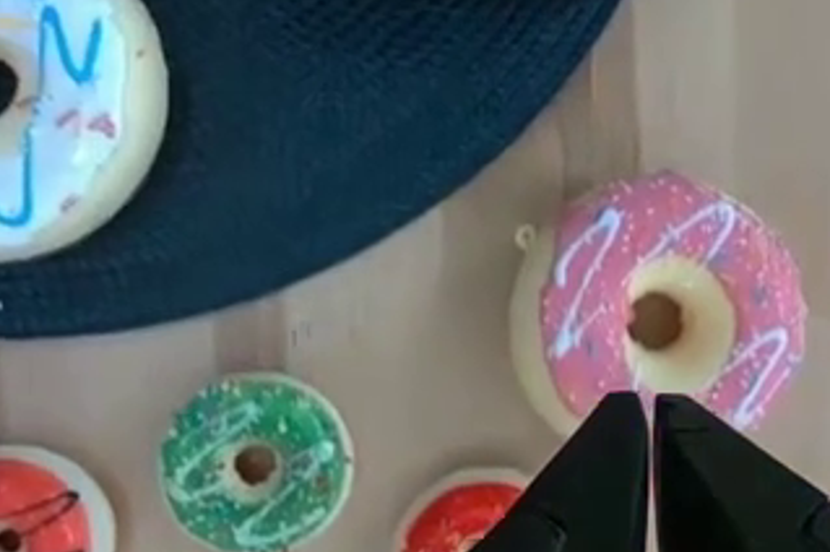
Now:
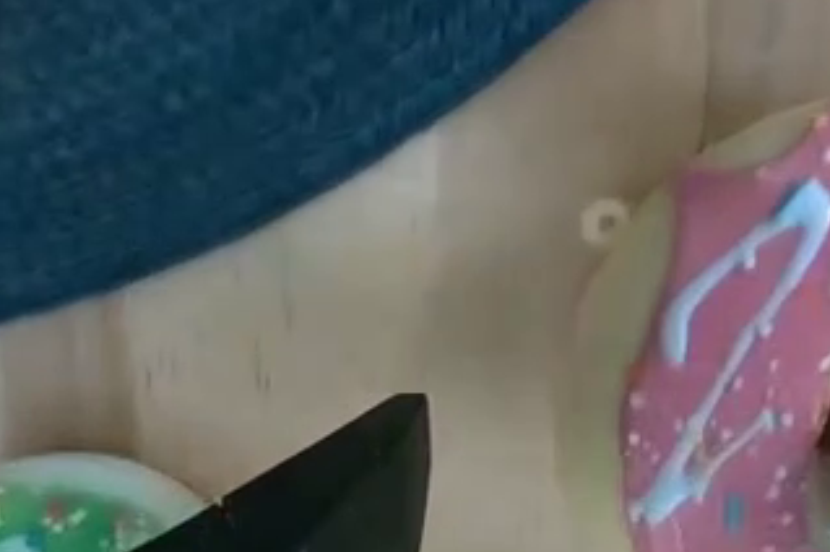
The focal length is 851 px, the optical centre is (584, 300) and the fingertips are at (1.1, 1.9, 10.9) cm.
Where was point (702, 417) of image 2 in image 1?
[574, 308]
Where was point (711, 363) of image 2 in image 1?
[576, 284]
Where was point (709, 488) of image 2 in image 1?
[580, 339]
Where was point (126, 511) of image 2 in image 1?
[299, 390]
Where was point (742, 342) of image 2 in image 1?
[588, 274]
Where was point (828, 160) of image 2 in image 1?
[615, 199]
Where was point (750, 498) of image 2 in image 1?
[599, 343]
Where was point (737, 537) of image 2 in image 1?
[595, 361]
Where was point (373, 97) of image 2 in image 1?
[413, 191]
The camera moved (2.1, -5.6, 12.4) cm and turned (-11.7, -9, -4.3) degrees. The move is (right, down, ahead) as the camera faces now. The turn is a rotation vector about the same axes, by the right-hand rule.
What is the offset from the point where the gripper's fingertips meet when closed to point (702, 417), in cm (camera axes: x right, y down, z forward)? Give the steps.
Same point in image 1: (574, 308)
Lens distortion: small
With the camera's turn undone = (574, 308) rotated by (11.7, 9, 4.3) degrees = (716, 135)
Shift in y = 135 - 417 = -282 px
Pixels from centre = 135 - 300 = -165 px
Depth = (focal length · move down - pixels from centre · move ahead) / shift = (851 · (-5.6) - (-165) · 12.4) / (-282) = (-4765.6 - (-2046)) / (-282) = -2719.6 / (-282) = 9.6 cm
Right of the camera = (x - centre x) · depth / focal length = (702 - 584) · 9.6 / 851 = 1.3 cm
Down from the camera = (y - centre y) · depth / focal length = (417 - 300) · 9.6 / 851 = 1.3 cm
From the fingertips = (right, down, depth) - fingertips = (1.3, 1.3, 9.6) - (1.1, 1.9, 10.9) = (0.2, -0.6, -1.3) cm
Would closing now pinch that exact spot? yes
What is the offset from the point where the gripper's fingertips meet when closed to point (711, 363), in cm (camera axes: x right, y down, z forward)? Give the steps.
Same point in image 1: (576, 284)
Lens distortion: small
With the camera's turn undone = (576, 284) rotated by (11.7, 9, 4.3) degrees = (720, 110)
Shift in y = 110 - 363 = -253 px
Pixels from centre = 110 - 300 = -190 px
Depth = (focal length · move down - pixels from centre · move ahead) / shift = (851 · (-5.6) - (-190) · 12.4) / (-253) = (-4765.6 - (-2356)) / (-253) = -2409.6 / (-253) = 9.5 cm
Right of the camera = (x - centre x) · depth / focal length = (711 - 584) · 9.5 / 851 = 1.4 cm
Down from the camera = (y - centre y) · depth / focal length = (363 - 300) · 9.5 / 851 = 0.7 cm
From the fingertips = (right, down, depth) - fingertips = (1.4, 0.7, 9.5) - (1.1, 1.9, 10.9) = (0.3, -1.2, -1.4) cm
Would closing now pinch that exact spot? maybe
